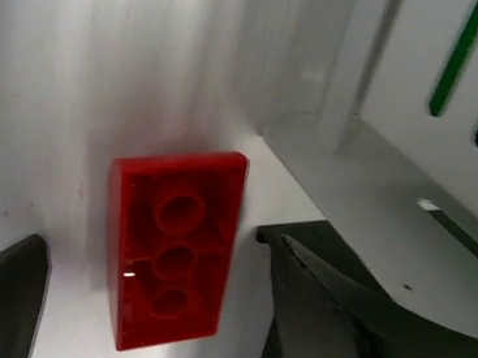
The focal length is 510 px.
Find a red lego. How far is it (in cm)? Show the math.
Location: (175, 241)
Endpoints: (117, 251), (232, 251)
Size in the image = 232 - 117 = 115 px
Actual size ≈ 3.1 cm
Distance from the camera = focal length * actual size / size in the image = 510 * 3.1 / 115 = 13.7 cm
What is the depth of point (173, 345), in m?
0.19
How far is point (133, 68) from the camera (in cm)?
12.7
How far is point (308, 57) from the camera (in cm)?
13.9
